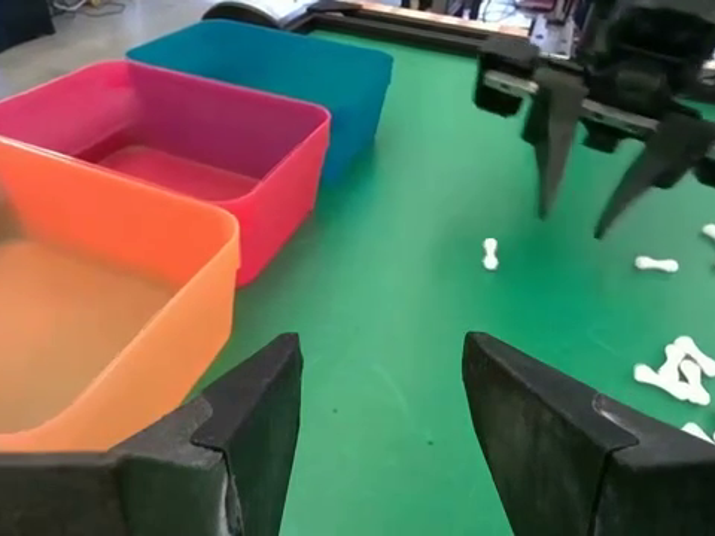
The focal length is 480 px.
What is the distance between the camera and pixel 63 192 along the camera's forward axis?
251 millimetres

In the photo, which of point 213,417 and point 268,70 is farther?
point 268,70

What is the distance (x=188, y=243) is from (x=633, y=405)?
23.6 cm

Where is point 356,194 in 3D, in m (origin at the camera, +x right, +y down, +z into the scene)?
(-0.001, -0.056, 0.369)

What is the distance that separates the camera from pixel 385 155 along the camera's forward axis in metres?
0.417

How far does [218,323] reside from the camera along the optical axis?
22.7 cm

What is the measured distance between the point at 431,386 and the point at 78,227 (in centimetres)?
21.2

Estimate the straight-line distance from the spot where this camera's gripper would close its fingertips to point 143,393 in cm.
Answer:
11.6

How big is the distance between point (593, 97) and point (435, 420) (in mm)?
227

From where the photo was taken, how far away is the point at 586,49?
0.306 m

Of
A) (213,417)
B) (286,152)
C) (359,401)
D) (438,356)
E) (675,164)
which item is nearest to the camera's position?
(213,417)

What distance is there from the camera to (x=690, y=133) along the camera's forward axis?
10.87 inches

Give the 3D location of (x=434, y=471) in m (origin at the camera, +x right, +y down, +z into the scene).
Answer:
(0.033, 0.088, 0.208)

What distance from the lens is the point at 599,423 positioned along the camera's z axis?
66 mm

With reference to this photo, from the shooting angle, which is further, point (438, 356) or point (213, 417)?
point (438, 356)

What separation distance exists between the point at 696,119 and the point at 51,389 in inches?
14.39

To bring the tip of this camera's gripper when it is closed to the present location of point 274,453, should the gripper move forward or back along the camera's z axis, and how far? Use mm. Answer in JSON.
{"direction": "back", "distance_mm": 30}

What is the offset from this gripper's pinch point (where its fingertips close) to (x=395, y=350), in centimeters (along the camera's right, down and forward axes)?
(1.4, 2.4, 14.7)

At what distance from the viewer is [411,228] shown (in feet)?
1.118

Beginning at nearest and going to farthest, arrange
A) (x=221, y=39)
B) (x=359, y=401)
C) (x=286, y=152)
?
1. (x=359, y=401)
2. (x=286, y=152)
3. (x=221, y=39)

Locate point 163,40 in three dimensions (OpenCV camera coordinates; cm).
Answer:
(-15.8, -18.5, 38.5)

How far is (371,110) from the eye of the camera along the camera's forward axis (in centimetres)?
39.5

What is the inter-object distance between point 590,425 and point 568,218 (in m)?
0.330

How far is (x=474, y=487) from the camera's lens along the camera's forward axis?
204 mm

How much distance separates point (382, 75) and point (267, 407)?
359mm

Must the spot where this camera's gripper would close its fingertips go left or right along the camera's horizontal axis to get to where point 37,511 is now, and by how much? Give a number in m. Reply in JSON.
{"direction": "left", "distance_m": 0.030}

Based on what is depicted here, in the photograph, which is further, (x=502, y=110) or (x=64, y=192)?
(x=502, y=110)
